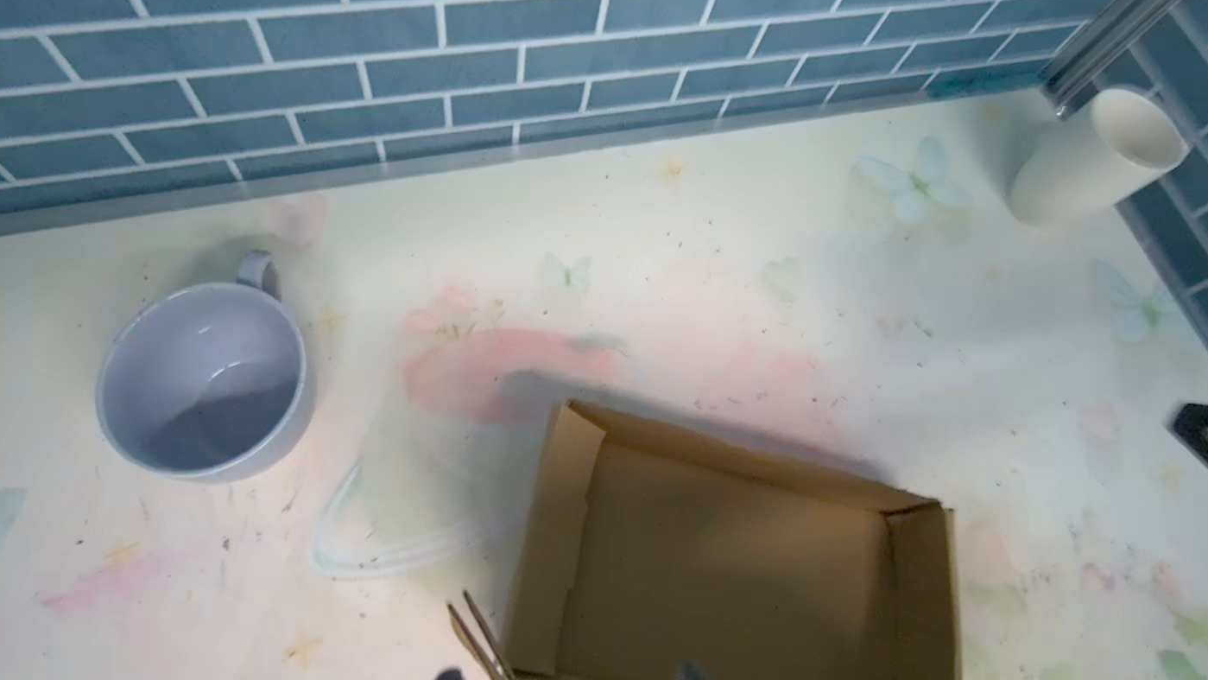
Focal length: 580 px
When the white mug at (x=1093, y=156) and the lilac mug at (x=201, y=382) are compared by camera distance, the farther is the white mug.
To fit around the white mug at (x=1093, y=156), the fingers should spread 8.5 cm.
